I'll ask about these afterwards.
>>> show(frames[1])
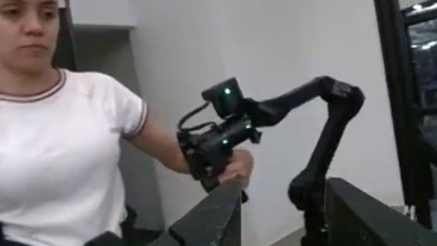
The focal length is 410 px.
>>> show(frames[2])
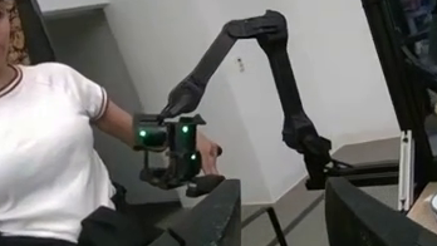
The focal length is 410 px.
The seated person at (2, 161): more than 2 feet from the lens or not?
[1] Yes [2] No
1
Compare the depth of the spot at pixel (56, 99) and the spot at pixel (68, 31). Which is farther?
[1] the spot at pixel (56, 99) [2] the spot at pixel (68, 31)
2
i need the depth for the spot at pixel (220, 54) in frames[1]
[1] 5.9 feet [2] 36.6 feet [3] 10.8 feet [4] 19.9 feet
3
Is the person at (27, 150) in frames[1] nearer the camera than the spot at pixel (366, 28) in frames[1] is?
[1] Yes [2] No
1
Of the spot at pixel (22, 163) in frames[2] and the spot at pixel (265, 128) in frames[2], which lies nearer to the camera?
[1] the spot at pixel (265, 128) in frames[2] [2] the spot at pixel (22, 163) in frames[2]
2
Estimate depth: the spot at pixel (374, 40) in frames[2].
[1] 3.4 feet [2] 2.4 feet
2
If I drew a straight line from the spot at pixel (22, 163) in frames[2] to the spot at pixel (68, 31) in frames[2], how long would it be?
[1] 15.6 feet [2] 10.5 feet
2
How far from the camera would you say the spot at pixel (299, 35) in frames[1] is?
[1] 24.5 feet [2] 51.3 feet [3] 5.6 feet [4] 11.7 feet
4
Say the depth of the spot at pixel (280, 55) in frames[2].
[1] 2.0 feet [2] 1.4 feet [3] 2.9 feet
3
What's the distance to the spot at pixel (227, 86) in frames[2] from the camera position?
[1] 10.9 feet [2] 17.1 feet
1
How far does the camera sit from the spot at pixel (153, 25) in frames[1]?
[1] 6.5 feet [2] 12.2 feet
2
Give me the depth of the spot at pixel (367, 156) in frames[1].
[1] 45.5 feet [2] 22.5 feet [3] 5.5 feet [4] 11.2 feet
4
